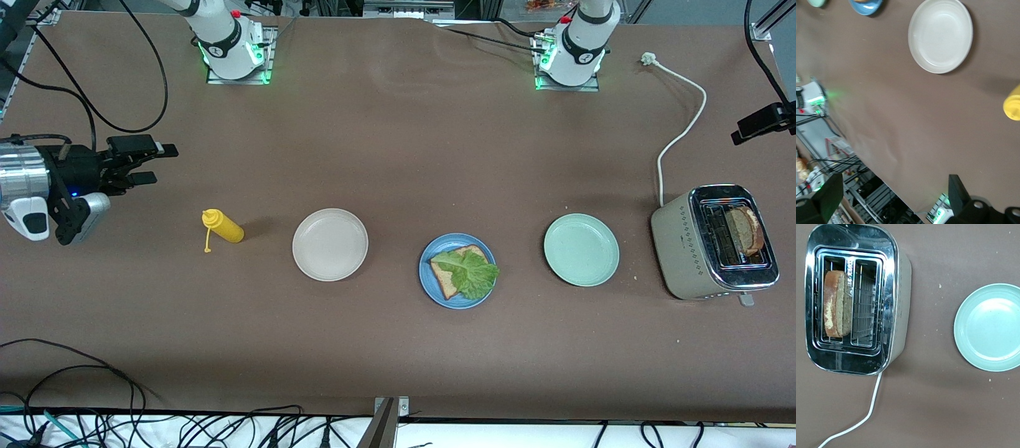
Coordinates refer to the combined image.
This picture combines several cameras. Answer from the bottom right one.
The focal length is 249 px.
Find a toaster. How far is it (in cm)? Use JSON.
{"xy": [890, 287], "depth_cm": 39.8}
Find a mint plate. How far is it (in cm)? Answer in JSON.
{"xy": [998, 326], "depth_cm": 57.4}
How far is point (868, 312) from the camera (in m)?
0.475
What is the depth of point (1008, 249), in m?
0.544
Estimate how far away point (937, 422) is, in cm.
64.4
